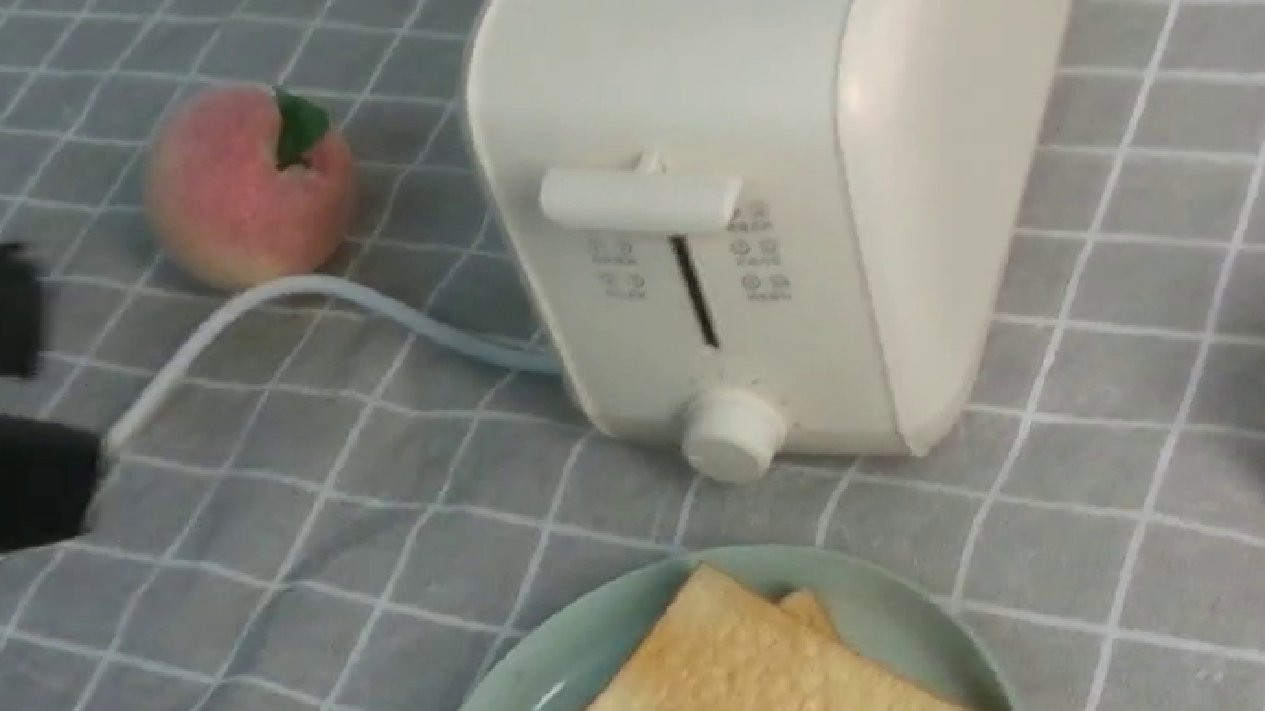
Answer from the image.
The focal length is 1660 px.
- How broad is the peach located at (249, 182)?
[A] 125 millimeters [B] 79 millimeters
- [B]
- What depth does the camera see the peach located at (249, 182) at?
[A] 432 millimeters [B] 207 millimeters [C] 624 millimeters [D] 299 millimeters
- [C]
